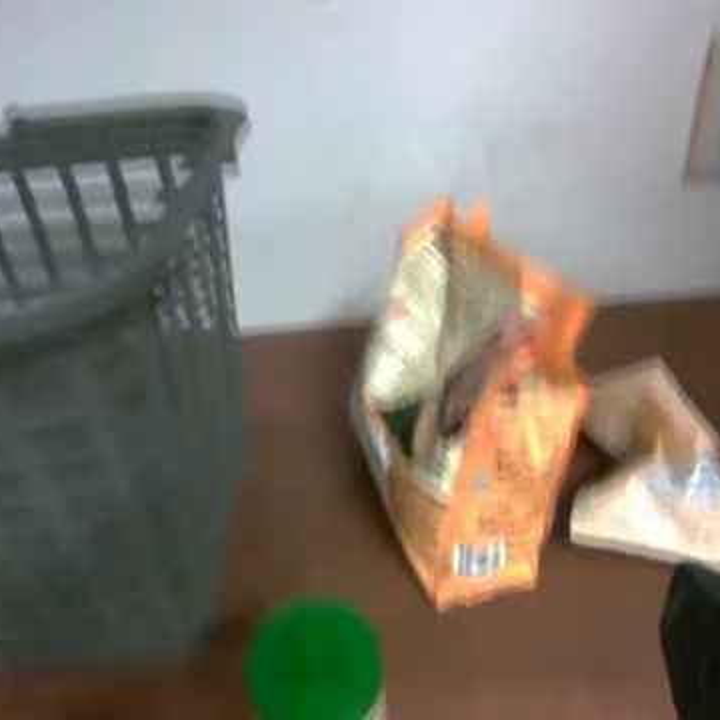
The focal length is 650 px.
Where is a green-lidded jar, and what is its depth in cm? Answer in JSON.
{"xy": [313, 651], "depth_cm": 31.2}
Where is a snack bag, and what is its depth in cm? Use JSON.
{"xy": [469, 399], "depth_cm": 37.4}
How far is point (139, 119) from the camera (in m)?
0.45
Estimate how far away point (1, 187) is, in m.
0.48
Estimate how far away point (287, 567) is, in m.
0.46
